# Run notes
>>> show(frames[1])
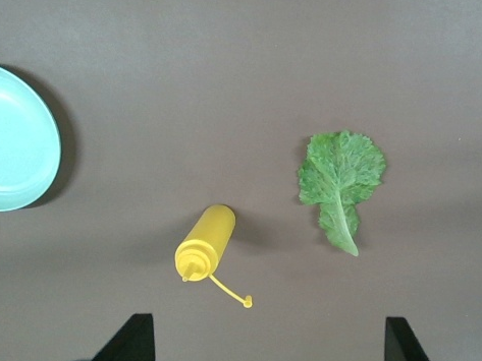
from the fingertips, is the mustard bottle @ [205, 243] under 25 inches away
yes
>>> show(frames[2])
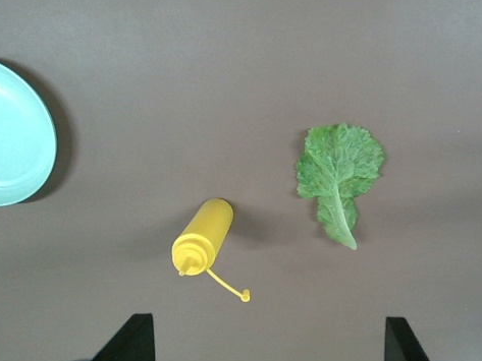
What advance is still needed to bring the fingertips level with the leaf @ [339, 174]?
roughly 14.5 inches
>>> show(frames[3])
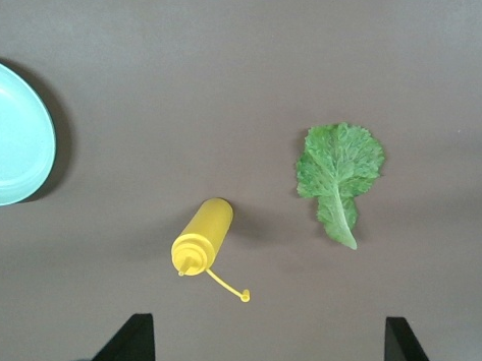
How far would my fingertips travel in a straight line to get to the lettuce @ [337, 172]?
roughly 14.7 inches
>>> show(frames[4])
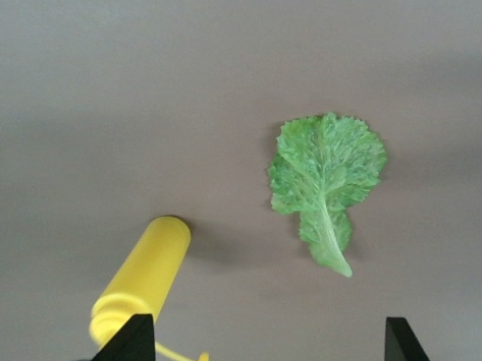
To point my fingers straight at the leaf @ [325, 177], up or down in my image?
up
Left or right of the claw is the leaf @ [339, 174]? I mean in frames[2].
right
